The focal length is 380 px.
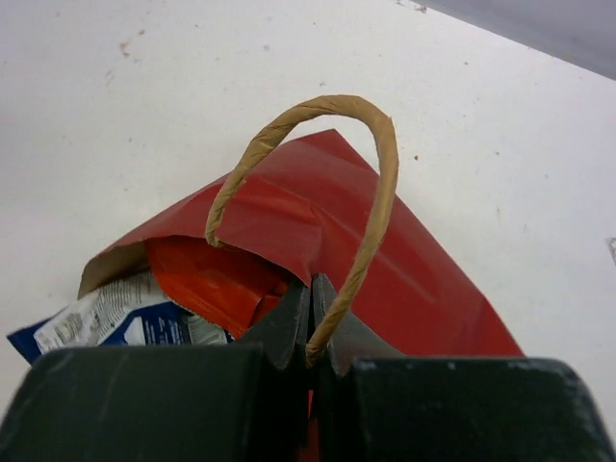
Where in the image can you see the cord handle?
(386, 172)

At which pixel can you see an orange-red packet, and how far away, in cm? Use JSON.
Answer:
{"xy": [213, 279], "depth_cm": 18.8}

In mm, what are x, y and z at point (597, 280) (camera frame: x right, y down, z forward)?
(372, 58, 494)

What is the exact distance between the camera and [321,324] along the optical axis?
91mm

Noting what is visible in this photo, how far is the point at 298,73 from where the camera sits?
50.4 cm

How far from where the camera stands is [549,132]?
0.530m

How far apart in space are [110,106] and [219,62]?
0.490 feet

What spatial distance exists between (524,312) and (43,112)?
64.5 centimetres

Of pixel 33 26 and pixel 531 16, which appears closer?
pixel 33 26

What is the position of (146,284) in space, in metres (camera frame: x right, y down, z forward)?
(-0.126, 0.035, 0.281)

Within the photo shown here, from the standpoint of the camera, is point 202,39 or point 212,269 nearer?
point 212,269

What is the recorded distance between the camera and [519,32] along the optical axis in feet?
1.829

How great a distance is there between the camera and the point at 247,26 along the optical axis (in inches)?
20.09

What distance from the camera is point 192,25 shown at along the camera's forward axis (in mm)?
502

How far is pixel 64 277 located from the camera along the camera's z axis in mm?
422

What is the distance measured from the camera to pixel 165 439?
0.095 ft

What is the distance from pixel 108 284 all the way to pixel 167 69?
1.068ft

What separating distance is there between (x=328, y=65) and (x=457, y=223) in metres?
0.272

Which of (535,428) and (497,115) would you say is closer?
(535,428)
